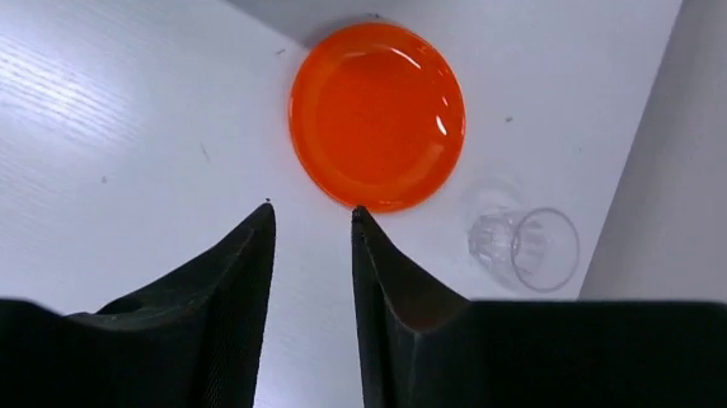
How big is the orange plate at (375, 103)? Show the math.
Real span ≈ 15.2 cm
Edges: (377, 23), (377, 211)
Span in the image = 211 - 23 = 188 px
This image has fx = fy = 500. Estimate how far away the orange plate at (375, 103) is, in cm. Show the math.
Depth = focal length · real span / span in the image = 500 · 15.2 / 188 = 40.4 cm
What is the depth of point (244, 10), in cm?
38.3
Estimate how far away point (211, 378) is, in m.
0.071
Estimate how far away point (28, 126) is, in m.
0.336
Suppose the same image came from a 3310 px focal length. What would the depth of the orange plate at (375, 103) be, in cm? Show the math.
Depth = focal length · real span / span in the image = 3310 · 15.2 / 188 = 267.6 cm
